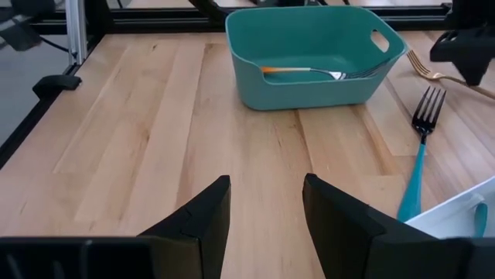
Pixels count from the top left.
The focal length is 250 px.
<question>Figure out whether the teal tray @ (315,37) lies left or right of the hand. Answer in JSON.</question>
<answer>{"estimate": "right"}</answer>
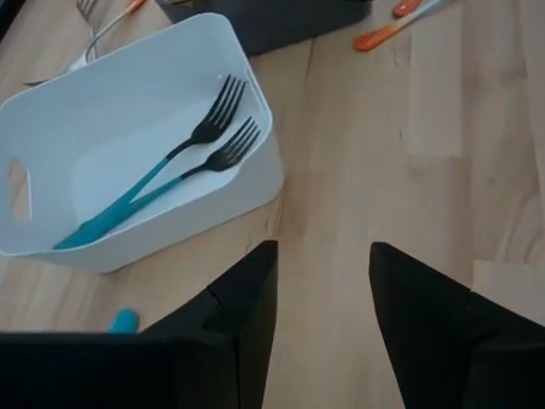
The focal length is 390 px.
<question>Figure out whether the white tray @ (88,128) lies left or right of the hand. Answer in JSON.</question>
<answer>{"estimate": "left"}</answer>
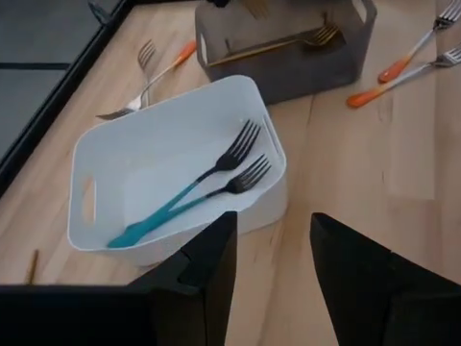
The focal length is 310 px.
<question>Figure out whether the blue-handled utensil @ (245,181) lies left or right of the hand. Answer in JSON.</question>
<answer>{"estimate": "left"}</answer>
